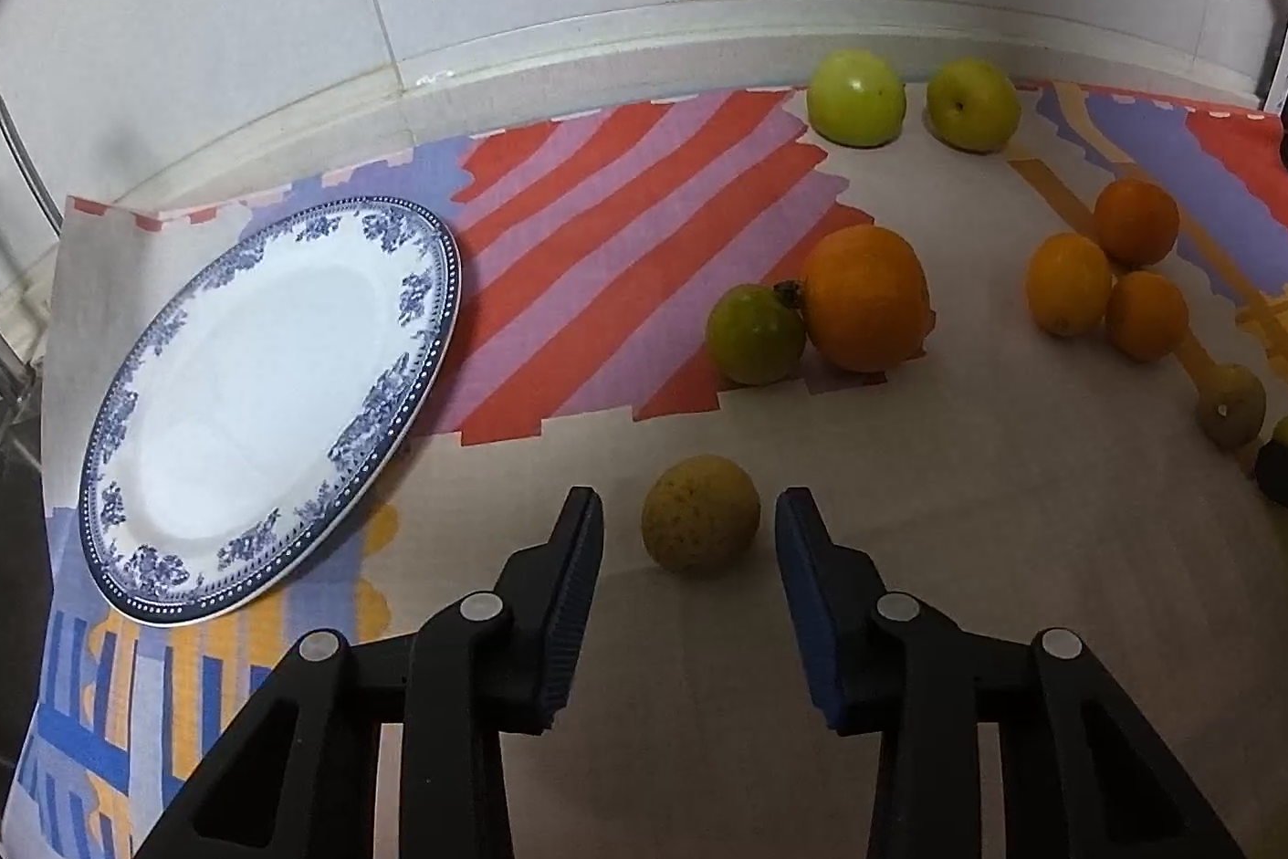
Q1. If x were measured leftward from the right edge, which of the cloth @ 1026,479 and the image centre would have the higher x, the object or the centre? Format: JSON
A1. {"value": "the centre"}

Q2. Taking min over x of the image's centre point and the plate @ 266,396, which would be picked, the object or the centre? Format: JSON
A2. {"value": "the object"}

